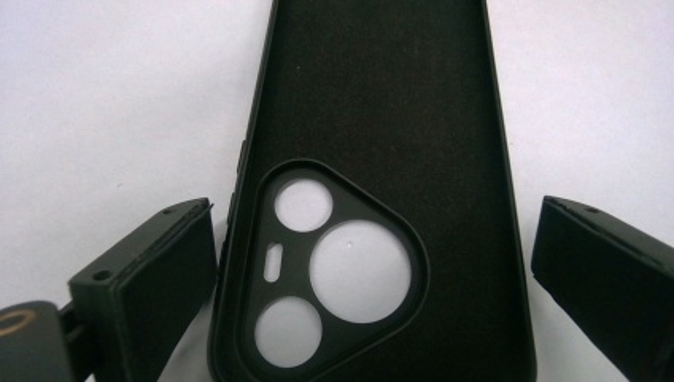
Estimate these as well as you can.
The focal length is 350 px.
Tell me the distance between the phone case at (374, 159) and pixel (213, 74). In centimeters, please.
6.3 centimeters
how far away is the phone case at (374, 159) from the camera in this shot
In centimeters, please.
11.0 centimeters
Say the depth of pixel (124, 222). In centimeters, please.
9.9 centimeters
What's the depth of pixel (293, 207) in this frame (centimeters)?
10.4 centimeters
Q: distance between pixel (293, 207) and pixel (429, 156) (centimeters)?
4.7 centimeters
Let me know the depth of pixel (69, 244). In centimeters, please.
9.6 centimeters
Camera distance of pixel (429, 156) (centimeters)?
11.2 centimeters
